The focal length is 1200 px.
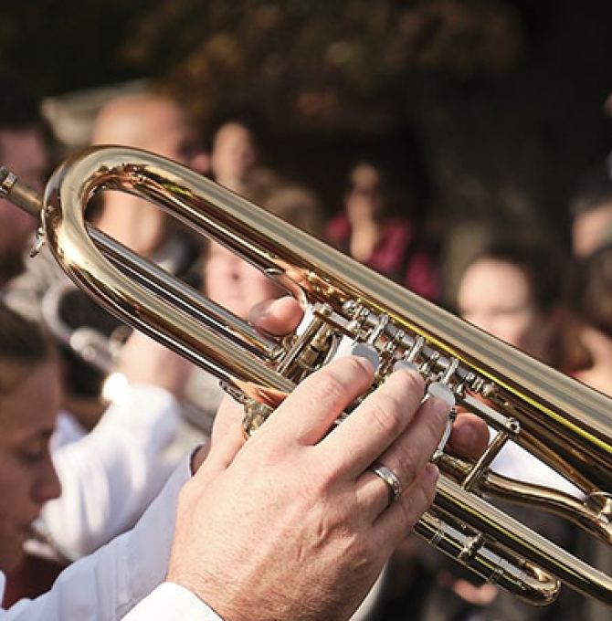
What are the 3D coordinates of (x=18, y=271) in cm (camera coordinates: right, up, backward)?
(-81, 11, -338)

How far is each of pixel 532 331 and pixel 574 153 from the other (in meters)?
3.27

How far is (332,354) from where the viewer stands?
1.75 m

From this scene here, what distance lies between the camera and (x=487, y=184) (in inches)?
264

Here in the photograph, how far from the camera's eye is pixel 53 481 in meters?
2.66

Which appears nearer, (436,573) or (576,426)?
(576,426)

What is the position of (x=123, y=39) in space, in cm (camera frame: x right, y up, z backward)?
(-118, 176, -778)

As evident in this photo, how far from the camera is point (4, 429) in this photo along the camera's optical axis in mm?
2746

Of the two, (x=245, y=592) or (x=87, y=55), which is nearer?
(x=245, y=592)

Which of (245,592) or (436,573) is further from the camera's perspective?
(436,573)

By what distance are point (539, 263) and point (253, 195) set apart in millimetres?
984

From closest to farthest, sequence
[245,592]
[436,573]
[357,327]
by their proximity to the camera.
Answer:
[245,592], [357,327], [436,573]

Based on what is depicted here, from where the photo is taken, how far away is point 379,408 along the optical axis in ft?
4.76

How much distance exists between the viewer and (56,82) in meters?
7.71

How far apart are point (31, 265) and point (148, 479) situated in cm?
104

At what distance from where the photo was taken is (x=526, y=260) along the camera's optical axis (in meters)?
3.95

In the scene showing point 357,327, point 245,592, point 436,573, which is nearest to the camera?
point 245,592

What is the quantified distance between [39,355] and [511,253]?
173cm

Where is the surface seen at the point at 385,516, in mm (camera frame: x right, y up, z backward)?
(96, -251, -1459)

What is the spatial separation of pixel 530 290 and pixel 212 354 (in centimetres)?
227

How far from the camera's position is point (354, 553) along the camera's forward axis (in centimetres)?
142

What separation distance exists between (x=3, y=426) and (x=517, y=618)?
138 centimetres

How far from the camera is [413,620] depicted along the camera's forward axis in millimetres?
3537
